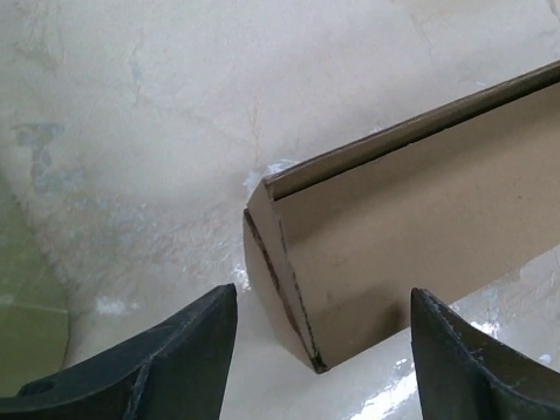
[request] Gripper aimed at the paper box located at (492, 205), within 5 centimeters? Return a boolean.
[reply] False
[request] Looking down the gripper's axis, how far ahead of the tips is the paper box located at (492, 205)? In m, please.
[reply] Roughly 0.038 meters.
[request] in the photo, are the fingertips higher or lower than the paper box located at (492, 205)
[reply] Lower.
